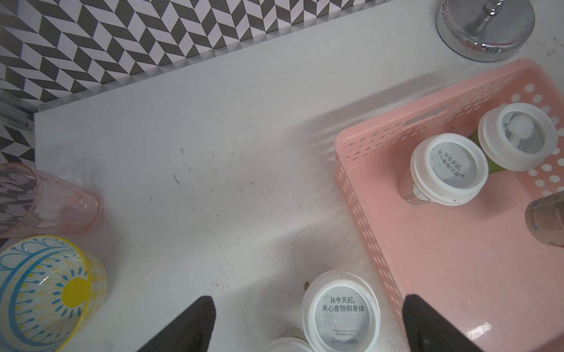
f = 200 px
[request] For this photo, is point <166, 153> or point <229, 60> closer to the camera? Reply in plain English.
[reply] When point <166, 153> and point <229, 60> are compared by distance to the camera, the closer is point <166, 153>.
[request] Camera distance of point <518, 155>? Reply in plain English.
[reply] Point <518, 155> has a depth from the camera of 204 mm.
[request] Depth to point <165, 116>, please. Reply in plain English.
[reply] From the lens, point <165, 116> is about 318 mm away.
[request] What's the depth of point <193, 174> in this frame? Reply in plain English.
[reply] Looking through the camera, point <193, 174> is about 289 mm away.
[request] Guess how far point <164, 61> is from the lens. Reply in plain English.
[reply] The image puts point <164, 61> at a depth of 342 mm.
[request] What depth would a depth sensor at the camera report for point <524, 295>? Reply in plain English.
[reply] By my estimate, point <524, 295> is 241 mm from the camera.
